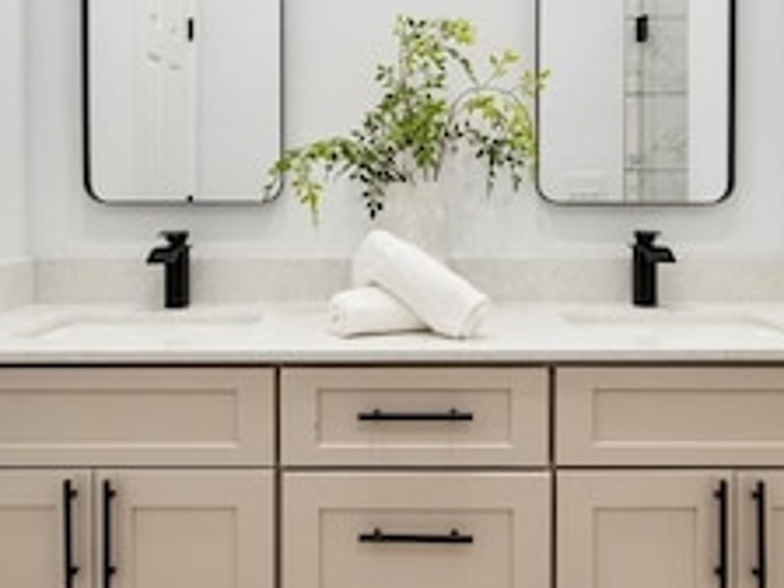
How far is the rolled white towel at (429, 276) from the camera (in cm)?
196.0
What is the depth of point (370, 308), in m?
1.953
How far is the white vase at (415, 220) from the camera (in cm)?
236.5
